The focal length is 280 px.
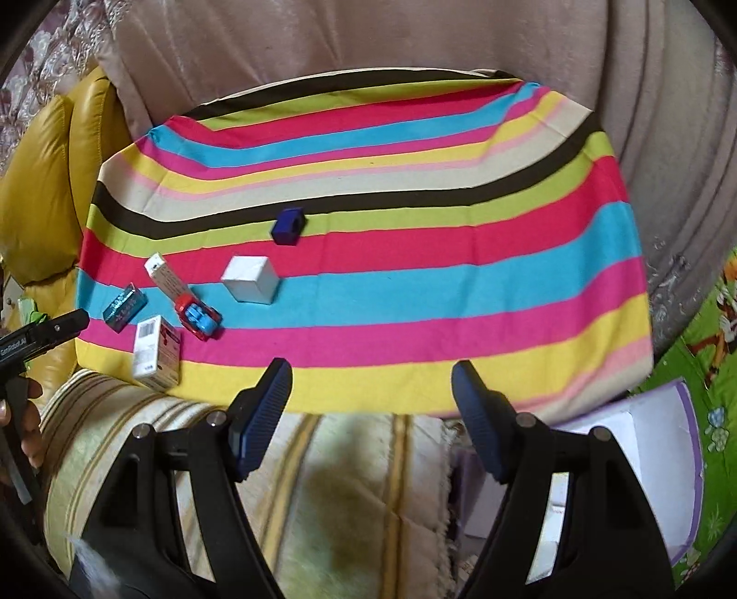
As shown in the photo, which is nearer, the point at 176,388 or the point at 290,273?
the point at 176,388

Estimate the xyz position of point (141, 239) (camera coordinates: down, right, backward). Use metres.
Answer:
(-0.088, -0.414, -0.381)

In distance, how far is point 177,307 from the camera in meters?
0.25

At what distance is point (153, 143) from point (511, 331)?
2.397 feet

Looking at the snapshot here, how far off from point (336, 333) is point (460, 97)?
545mm

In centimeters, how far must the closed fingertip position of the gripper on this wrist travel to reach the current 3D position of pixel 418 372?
11.0

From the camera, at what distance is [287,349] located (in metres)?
0.25

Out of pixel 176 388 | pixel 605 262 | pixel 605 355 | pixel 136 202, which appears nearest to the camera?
pixel 605 355

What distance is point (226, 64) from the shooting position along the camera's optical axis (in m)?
0.42

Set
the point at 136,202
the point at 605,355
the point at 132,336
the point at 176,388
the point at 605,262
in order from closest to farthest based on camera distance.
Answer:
the point at 605,355 → the point at 605,262 → the point at 176,388 → the point at 132,336 → the point at 136,202

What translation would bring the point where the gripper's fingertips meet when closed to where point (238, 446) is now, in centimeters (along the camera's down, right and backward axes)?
(0.8, -3.9, 6.4)

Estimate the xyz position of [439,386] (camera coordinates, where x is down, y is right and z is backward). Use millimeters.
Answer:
(80, 56, -218)

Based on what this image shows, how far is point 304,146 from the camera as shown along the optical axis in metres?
0.52

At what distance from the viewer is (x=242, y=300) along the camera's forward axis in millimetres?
286

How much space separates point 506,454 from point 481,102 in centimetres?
62.1

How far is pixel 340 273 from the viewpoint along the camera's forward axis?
11.89 inches

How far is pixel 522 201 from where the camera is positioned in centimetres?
32.2

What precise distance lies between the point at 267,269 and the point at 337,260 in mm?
79

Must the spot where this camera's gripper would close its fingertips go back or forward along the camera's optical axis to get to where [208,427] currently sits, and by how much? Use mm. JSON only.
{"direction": "back", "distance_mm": 62}

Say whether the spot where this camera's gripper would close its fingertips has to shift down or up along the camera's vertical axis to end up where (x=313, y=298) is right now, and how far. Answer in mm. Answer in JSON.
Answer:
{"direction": "up", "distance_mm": 26}

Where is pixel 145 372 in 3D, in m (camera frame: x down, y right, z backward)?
(0.080, -0.216, -0.198)

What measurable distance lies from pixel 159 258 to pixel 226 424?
0.26 metres

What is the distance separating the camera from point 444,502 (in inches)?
5.71

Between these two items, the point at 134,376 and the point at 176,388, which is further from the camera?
the point at 176,388

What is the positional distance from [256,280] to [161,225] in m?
0.34

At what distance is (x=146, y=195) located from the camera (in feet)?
1.34

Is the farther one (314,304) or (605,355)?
(314,304)
